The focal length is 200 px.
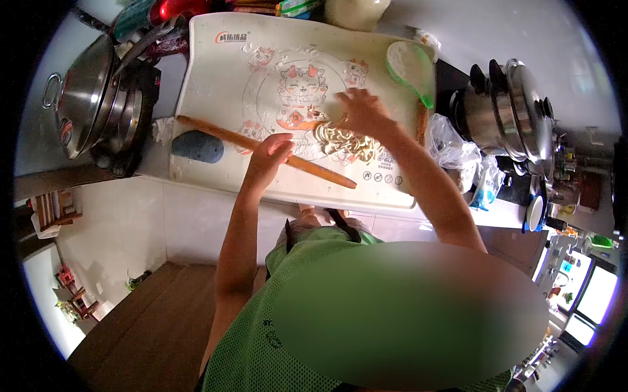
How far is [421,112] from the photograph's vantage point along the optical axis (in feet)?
1.545

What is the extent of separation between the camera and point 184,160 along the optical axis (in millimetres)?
449

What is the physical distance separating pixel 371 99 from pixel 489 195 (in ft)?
1.775

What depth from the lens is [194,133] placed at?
438mm

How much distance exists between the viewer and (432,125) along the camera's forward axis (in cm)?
44.8

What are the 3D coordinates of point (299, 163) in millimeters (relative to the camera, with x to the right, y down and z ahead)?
(-49, -55, 457)

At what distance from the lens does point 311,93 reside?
1.502 feet

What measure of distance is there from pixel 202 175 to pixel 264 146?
238 millimetres

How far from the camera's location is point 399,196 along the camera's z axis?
519 mm

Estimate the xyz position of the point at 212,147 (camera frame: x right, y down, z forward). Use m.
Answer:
(-0.273, -0.101, 0.449)

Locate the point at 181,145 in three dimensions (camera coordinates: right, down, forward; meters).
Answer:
(-0.374, -0.113, 0.438)

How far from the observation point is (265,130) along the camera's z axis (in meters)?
0.458

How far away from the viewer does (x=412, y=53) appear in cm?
40.4

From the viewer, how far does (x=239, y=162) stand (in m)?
0.465

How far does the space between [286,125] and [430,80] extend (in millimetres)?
414
